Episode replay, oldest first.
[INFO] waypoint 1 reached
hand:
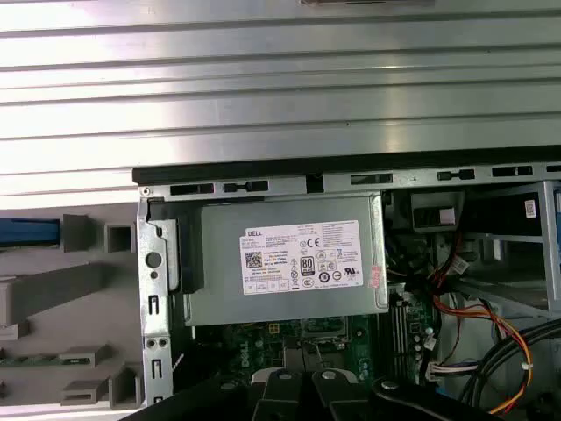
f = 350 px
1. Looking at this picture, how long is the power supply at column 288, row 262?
Around 12 cm.
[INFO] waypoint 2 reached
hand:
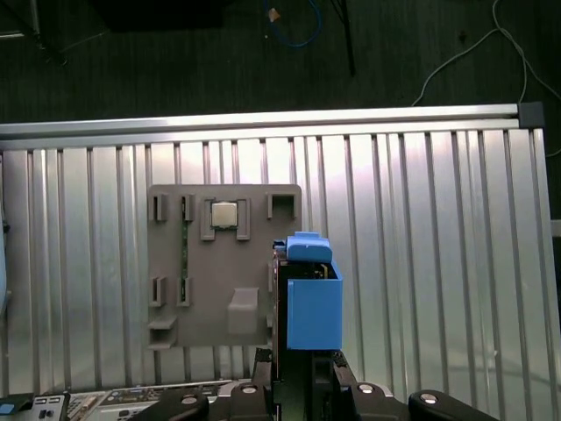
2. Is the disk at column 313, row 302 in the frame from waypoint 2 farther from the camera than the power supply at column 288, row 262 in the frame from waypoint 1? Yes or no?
No.
